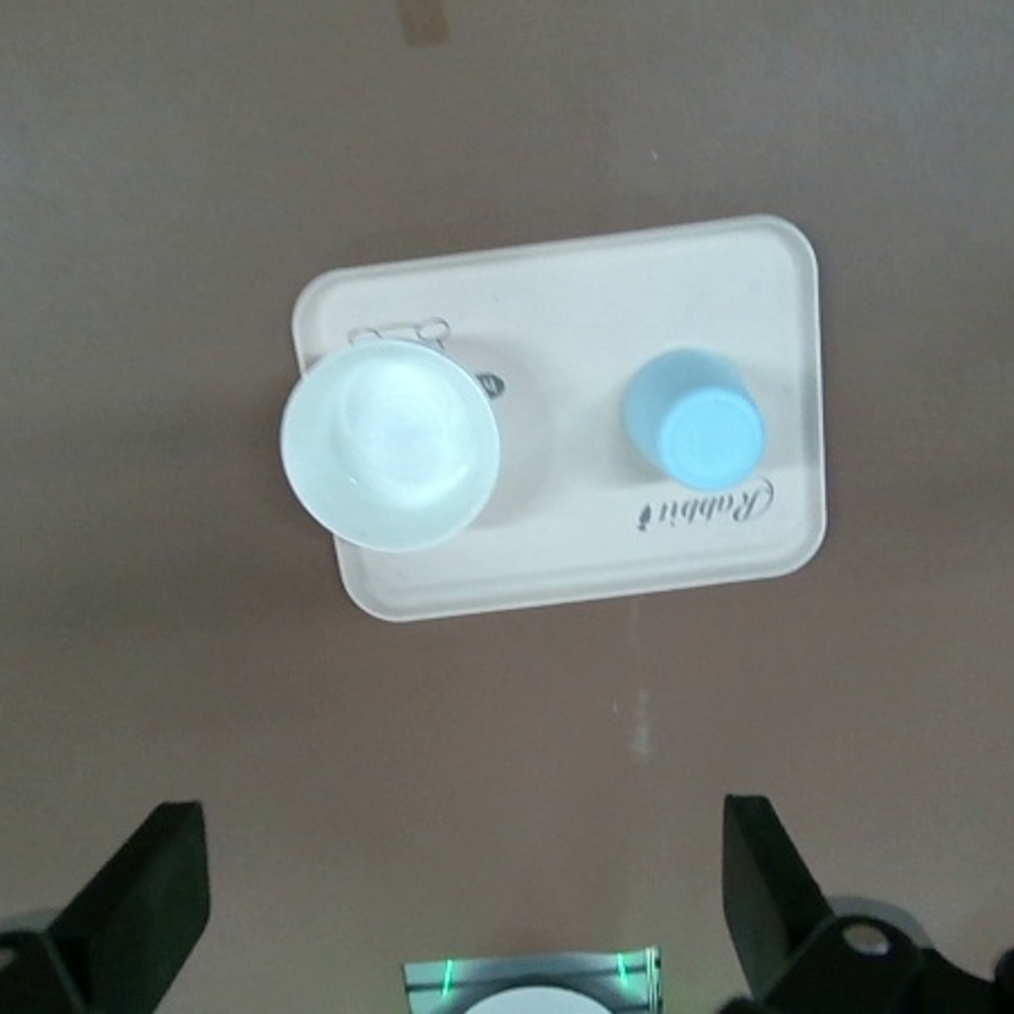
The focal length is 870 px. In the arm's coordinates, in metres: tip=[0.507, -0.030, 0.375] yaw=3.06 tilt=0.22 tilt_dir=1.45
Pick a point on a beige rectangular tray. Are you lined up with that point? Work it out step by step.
Beige rectangular tray: at (563, 295)
Going straight down, the gripper lands at: (510, 398)
Error right in the picture ~ 0.033 m
Error up in the picture ~ 0.061 m
Picture right, in the arm's axes = (cos(yaw), sin(yaw)) = (cos(3.06), sin(3.06)) = (-0.997, 0.082)
Picture up, in the arm's axes = (-sin(yaw), cos(yaw)) = (-0.082, -0.997)
Move = error right * picture right + error up * picture up = 0.033 * (-0.997, 0.082) + 0.061 * (-0.082, -0.997) = (-0.038, -0.058) m
New position = tip + move = (0.507, -0.030) + (-0.038, -0.058) = (0.469, -0.088) m
Distance to move = sqrt((-0.038)**2 + (-0.058)**2) = 0.069 m
Lined up (within 0.02 m)? 0.069 >= 0.02, so no
